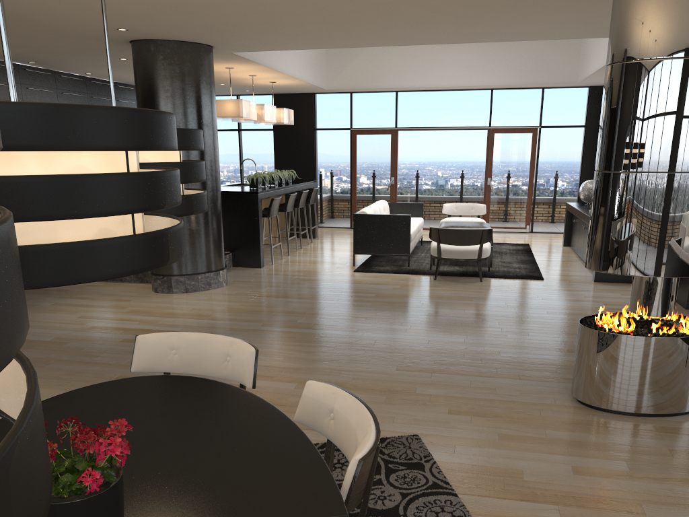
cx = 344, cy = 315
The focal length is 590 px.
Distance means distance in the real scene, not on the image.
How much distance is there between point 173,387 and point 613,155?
2767mm

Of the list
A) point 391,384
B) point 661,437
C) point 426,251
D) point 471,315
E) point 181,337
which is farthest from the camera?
point 426,251

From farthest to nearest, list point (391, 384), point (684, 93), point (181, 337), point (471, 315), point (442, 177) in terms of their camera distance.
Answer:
point (442, 177)
point (471, 315)
point (391, 384)
point (684, 93)
point (181, 337)

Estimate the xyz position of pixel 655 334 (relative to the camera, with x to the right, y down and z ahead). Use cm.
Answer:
(188, 11, 361)

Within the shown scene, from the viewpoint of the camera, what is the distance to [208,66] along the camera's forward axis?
6619mm

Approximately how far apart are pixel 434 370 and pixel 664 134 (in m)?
2.16

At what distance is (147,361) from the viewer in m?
2.70

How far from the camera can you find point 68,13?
5050mm

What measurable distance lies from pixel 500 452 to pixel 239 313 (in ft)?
11.5

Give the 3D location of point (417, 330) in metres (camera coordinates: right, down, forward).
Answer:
(0.67, 0.14, 5.49)

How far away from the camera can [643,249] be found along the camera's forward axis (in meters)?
3.44

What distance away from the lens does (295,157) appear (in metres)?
12.5

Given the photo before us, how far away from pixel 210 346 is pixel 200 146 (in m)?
1.05

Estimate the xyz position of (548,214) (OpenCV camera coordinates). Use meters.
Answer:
(4.04, -2.00, 11.78)

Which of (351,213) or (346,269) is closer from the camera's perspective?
(346,269)

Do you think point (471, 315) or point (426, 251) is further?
point (426, 251)

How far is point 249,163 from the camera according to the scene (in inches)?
504

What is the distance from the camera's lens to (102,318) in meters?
5.95

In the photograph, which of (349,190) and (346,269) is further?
(349,190)

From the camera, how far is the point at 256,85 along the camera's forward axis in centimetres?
1062

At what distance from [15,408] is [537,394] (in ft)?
13.1

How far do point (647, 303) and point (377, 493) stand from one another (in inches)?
83.4

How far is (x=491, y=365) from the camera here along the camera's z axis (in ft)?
15.1
